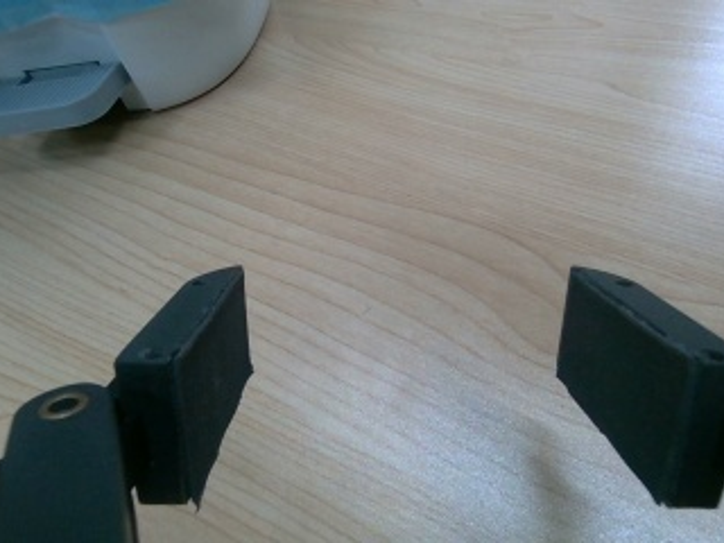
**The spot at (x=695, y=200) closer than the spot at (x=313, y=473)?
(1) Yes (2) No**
(2) No

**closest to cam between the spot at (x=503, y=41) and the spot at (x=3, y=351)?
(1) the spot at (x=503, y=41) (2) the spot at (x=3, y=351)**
(2) the spot at (x=3, y=351)

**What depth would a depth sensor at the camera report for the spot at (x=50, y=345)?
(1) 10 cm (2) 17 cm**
(2) 17 cm

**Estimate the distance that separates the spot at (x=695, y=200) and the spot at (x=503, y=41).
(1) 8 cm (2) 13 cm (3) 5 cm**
(2) 13 cm

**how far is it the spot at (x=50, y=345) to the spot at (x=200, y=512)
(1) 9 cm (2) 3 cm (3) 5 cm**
(1) 9 cm

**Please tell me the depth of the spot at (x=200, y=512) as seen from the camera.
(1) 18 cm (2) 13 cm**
(2) 13 cm

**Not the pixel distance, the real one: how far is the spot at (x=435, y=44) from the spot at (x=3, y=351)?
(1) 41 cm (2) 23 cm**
(2) 23 cm

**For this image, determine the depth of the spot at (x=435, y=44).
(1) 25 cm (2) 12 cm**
(1) 25 cm

